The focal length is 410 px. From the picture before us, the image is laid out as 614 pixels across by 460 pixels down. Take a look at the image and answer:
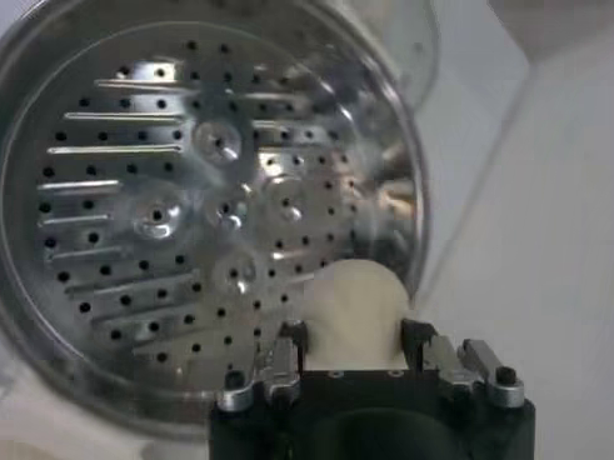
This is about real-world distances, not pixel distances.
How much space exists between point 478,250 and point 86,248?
0.489m

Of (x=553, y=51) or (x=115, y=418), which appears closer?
(x=115, y=418)

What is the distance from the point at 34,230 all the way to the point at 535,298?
1.590 feet

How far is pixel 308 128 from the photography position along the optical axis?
0.360 metres

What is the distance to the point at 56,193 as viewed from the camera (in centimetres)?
28.1

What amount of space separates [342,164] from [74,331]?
0.794 feet

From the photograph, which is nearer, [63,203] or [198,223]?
[63,203]

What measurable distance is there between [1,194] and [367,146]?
0.263m

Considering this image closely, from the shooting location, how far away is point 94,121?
294 mm

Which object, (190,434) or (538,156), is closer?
(190,434)

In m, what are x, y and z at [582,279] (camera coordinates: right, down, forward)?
(0.303, 0.054, 0.429)

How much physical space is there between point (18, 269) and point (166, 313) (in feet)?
0.311

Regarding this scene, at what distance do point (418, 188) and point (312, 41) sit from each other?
14.2 cm

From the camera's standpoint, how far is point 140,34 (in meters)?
0.304

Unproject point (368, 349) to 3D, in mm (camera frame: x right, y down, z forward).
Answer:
(34, 65, 222)

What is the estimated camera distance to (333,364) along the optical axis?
0.718 ft

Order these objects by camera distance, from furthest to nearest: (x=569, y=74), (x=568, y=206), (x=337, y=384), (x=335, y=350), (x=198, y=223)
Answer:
(x=569, y=74)
(x=568, y=206)
(x=198, y=223)
(x=335, y=350)
(x=337, y=384)

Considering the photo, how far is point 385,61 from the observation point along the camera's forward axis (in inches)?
12.43

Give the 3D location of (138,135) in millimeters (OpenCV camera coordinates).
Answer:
(-121, -68, 307)

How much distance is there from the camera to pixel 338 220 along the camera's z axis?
368 millimetres

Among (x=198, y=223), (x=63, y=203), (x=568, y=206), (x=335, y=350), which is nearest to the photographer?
(x=335, y=350)

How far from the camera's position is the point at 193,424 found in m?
0.253

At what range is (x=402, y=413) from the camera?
13.1cm
